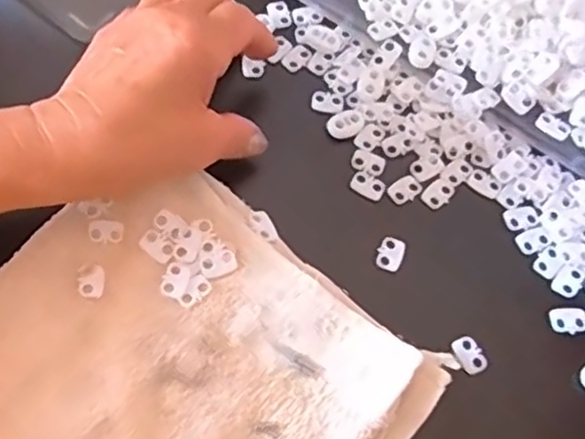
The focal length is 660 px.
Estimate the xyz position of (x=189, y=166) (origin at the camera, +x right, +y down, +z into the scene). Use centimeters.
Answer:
(-4.9, -2.5, 31.0)

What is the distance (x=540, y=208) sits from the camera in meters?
0.390

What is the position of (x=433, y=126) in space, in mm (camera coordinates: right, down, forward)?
(79, -53, 400)

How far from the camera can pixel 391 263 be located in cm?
36.5

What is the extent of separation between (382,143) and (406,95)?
0.034m

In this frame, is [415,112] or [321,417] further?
[415,112]

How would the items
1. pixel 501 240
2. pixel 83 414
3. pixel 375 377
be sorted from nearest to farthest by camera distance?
pixel 83 414
pixel 375 377
pixel 501 240

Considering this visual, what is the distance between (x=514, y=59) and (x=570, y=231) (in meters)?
0.103

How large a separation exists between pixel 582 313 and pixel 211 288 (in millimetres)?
195

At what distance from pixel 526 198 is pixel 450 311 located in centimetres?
8.1

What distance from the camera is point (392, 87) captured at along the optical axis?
40.5 centimetres

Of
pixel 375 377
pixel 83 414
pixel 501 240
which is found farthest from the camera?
pixel 501 240

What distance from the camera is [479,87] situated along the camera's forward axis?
0.402 metres

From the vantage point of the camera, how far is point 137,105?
28.0 centimetres

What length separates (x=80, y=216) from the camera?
0.326 meters

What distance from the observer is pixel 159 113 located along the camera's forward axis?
284 mm

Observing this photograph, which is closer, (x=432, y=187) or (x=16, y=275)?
(x=16, y=275)

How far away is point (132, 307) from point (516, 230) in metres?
0.214

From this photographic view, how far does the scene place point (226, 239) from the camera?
337mm

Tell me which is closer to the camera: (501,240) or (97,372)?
(97,372)

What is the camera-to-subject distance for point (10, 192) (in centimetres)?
26.8

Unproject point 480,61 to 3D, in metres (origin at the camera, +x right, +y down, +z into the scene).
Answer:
(0.106, -0.090, 0.405)

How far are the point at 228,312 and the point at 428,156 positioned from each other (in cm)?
15.2
